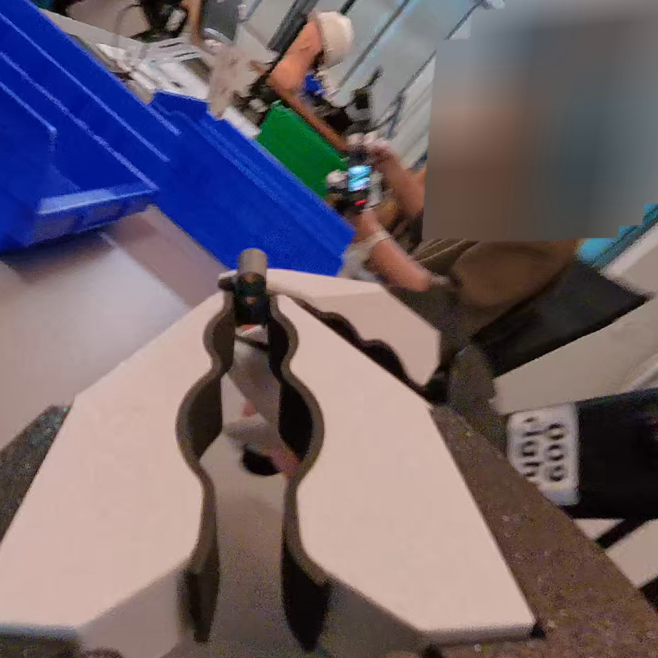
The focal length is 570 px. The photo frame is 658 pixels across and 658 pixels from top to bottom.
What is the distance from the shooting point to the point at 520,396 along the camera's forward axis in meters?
4.170

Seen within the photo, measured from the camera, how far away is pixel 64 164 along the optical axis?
20.39 inches

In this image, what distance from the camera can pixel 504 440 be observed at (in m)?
0.256

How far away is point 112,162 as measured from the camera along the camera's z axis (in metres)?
0.512

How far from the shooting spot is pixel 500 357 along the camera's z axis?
1236 millimetres

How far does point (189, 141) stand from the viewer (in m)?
0.626

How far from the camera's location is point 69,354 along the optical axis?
0.343 meters

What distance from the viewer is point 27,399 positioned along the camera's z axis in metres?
0.290

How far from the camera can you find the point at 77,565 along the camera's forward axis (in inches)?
2.57
